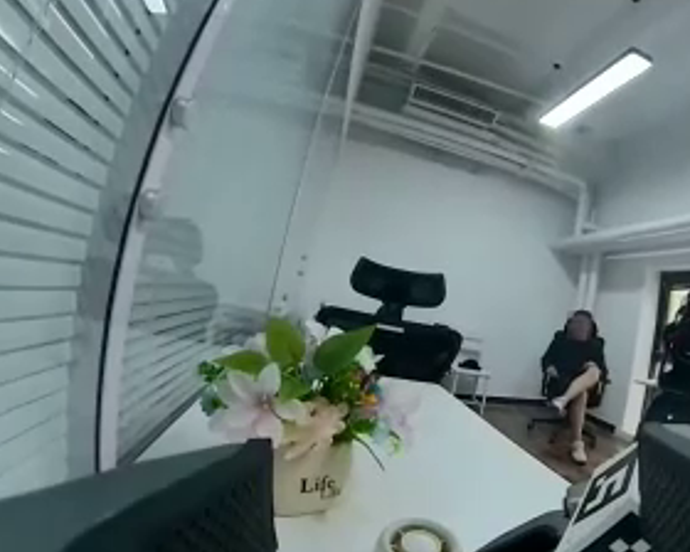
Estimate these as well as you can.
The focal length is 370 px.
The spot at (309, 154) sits 1.55 meters from the camera.
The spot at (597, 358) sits 2.71 meters from the camera.
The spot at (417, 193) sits 3.95 meters from the camera.
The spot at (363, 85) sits 3.79 meters from the camera.
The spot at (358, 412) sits 0.40 meters from the camera.
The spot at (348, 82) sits 2.40 meters from the camera.
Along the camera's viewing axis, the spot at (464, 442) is 0.65 meters out.
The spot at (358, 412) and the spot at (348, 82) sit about 2.49 meters from each other.
